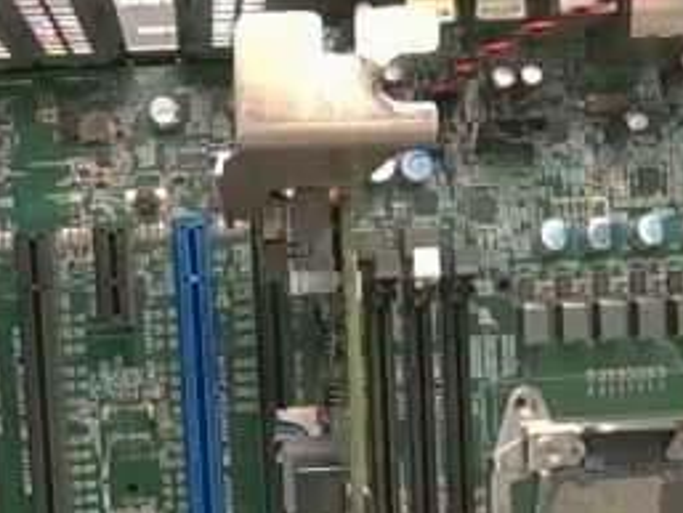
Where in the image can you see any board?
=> column 33, row 171
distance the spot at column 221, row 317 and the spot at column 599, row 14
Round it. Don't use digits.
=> Twelve centimetres
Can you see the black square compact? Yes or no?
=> No
